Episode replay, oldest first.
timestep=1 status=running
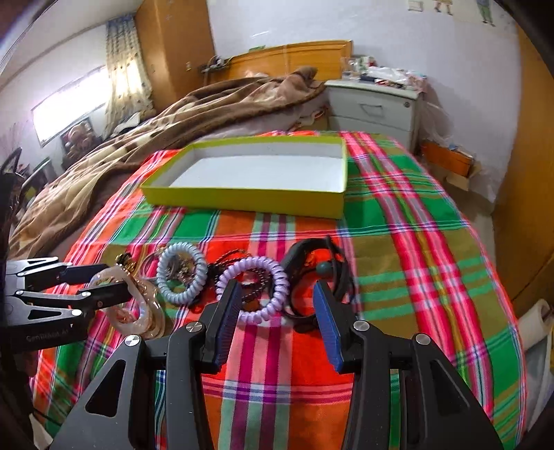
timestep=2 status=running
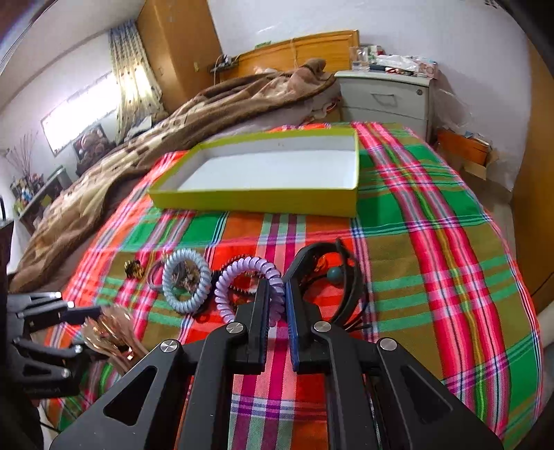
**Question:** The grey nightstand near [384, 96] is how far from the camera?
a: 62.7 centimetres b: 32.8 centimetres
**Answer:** a

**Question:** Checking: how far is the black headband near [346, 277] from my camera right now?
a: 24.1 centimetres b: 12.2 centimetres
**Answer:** b

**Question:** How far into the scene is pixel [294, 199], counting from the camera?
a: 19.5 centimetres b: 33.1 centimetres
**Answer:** a

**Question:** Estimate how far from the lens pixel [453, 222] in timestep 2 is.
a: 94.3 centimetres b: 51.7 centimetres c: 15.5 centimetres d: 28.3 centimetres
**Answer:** c

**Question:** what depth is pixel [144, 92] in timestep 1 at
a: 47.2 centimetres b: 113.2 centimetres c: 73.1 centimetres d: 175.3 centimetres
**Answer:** d

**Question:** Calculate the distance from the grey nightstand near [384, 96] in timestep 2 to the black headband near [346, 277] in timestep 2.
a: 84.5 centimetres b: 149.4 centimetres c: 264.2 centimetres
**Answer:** a

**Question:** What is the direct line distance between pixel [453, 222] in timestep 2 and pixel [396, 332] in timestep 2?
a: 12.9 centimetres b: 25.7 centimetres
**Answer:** a

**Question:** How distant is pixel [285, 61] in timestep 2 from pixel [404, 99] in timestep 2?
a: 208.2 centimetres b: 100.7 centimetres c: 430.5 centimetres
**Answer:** b

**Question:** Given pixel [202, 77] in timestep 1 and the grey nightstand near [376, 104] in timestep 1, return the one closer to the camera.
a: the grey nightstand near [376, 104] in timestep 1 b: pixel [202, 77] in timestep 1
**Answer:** a

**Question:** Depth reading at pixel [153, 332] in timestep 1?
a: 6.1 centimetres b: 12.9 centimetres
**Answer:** b

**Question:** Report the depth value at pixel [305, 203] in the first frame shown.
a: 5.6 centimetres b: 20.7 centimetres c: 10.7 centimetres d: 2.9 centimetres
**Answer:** b

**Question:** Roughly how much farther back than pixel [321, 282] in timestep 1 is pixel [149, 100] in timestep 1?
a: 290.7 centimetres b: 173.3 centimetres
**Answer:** b

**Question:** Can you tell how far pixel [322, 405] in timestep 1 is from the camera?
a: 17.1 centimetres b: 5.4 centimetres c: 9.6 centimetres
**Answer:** c

